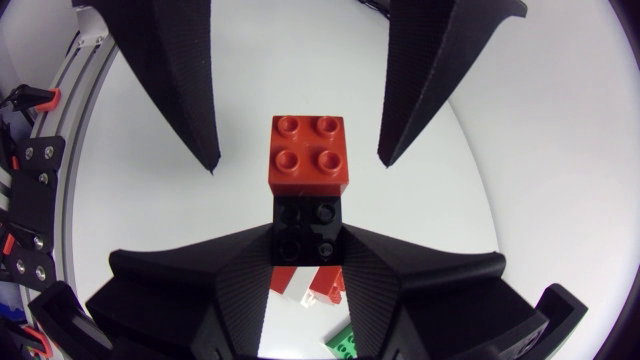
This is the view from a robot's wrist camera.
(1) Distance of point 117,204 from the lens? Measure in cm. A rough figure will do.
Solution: approximately 17 cm
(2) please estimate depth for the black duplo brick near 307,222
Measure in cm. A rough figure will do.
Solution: approximately 10 cm
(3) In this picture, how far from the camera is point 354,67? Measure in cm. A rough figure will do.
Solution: approximately 44 cm
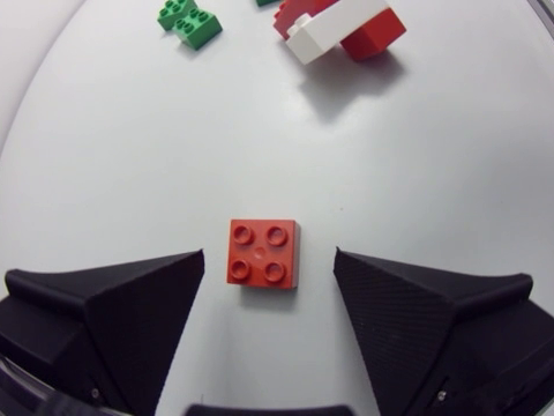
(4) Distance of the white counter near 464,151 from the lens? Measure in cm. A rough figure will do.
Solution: approximately 12 cm
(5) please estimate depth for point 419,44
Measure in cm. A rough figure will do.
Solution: approximately 14 cm
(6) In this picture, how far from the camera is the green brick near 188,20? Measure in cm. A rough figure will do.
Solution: approximately 18 cm
